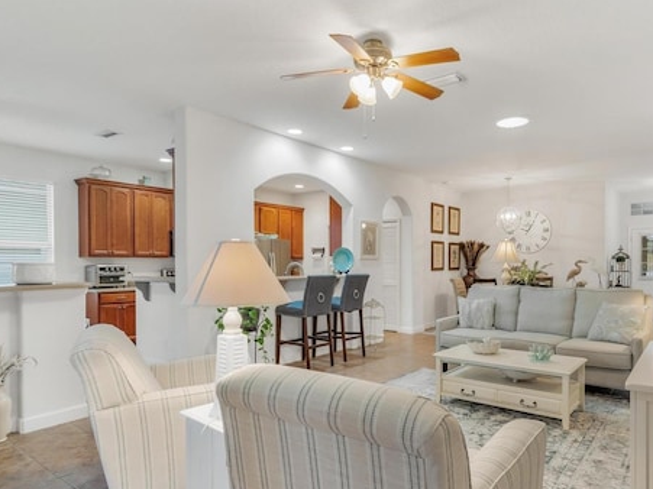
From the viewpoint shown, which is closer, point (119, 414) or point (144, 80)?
point (119, 414)

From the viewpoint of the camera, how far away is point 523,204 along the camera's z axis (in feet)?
26.1

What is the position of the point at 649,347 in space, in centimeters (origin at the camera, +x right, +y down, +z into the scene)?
(174, 56, 222)

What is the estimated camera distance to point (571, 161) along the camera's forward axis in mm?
5664

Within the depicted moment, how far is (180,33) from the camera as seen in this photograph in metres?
2.70

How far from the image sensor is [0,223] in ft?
18.1

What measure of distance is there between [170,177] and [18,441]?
439 cm

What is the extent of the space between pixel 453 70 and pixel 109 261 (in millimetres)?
5055

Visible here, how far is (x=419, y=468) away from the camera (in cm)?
92

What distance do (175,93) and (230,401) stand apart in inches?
118

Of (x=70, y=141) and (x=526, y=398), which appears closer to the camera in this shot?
(x=526, y=398)

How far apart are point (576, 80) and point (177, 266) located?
3.51 m

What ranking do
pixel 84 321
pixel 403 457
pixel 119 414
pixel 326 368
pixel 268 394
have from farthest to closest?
pixel 326 368 > pixel 84 321 > pixel 119 414 > pixel 268 394 > pixel 403 457

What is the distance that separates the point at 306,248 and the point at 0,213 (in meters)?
4.40

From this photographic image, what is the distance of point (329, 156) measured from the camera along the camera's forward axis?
539cm

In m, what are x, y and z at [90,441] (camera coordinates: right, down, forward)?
(-1.59, 1.35, 3.20)

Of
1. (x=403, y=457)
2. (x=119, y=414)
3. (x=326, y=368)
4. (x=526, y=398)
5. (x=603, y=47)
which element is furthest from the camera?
(x=326, y=368)

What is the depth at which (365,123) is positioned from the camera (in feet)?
14.2

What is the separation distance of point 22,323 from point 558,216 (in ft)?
24.8

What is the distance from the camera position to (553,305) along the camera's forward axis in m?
4.50

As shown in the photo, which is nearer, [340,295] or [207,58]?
[207,58]

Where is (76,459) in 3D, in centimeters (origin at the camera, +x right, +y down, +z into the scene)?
(-154, 134, 292)

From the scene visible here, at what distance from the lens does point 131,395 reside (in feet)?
7.13
